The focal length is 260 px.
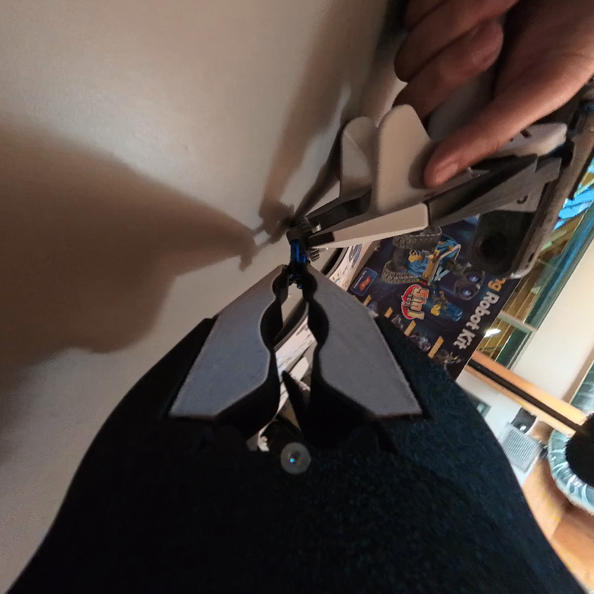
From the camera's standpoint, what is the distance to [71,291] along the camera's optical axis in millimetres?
83

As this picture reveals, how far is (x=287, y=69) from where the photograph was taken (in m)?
0.103

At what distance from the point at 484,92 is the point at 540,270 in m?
5.267

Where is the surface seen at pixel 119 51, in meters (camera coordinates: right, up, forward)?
(-0.042, 0.059, 0.061)

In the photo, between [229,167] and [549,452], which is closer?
[229,167]

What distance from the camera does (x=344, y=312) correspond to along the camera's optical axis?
9.7 centimetres

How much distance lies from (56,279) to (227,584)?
87 mm

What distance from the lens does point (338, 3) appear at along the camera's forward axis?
105mm

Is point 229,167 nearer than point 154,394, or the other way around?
point 154,394

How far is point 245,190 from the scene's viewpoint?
0.121 metres

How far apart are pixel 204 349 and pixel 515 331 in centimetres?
504.0

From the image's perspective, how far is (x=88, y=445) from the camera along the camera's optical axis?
131 mm

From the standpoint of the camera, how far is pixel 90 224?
0.251ft

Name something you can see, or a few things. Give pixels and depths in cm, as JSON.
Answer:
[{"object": "blue pins", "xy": [297, 253], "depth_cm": 14.8}]

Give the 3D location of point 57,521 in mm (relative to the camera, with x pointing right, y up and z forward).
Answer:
(-43, -41, 47)

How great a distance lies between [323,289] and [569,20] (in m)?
0.153

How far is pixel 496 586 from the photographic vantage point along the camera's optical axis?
3.7cm

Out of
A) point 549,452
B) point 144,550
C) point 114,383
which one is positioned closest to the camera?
point 144,550
